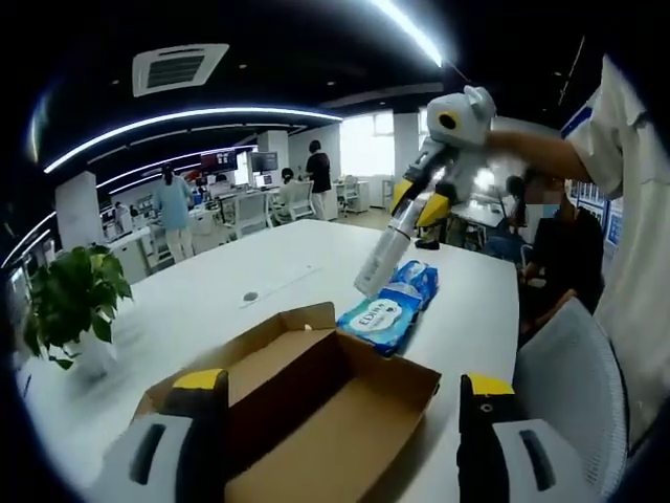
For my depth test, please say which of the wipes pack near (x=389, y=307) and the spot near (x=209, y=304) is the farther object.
the spot near (x=209, y=304)
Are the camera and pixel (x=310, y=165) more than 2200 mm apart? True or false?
true
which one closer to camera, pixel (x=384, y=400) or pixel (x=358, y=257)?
pixel (x=384, y=400)
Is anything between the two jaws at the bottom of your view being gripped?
No, your jaws are open and don't seem to be gripping anything.
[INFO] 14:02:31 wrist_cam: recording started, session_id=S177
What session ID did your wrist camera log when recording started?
S177
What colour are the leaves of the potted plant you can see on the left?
Green
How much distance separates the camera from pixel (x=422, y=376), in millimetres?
roughly 224 mm
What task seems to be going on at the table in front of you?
Someone seems to be using a hand-held gripper to move items on the table, perhaps to pack them into the open box.
